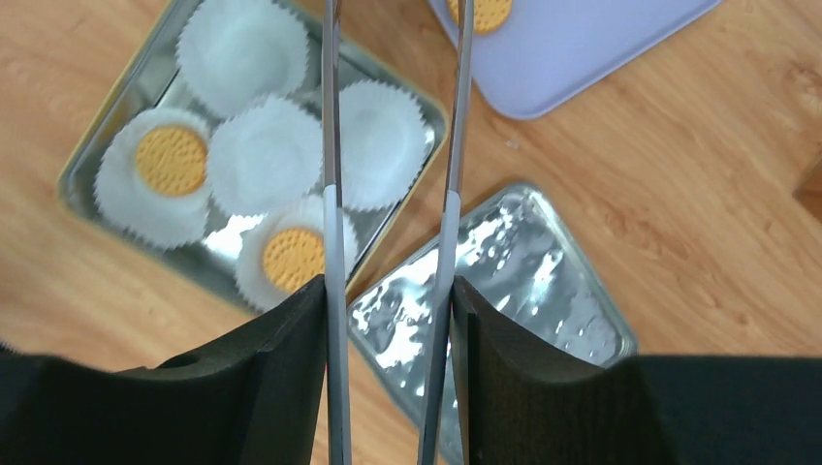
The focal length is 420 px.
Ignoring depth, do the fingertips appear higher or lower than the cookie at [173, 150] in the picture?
lower
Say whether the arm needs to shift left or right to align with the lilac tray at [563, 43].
right
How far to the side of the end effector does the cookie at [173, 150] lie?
left: 15.6cm
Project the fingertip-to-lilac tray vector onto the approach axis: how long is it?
~23.3cm
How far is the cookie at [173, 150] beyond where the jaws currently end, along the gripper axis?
~14.4cm
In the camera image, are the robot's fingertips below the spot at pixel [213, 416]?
no
